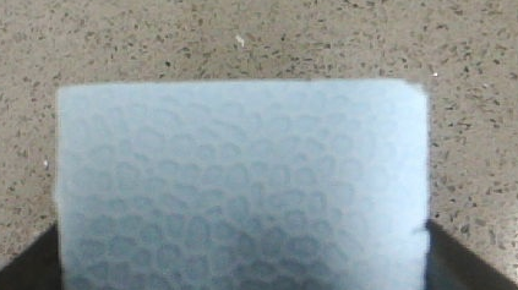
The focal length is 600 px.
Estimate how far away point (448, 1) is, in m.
0.23
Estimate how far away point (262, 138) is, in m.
0.09
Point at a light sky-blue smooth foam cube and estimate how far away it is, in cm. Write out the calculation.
Position in the image: (245, 241)
Opposite edges: (62, 257), (426, 254)
Span in pixels = sqrt((426 - 62)**2 + (257 - 254)**2) = 364 px
Real span ~ 5.7 cm
Depth = focal length * real span / span in pixels = 600 * 5.7 / 364 = 9.4 cm
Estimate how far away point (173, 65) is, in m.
0.25
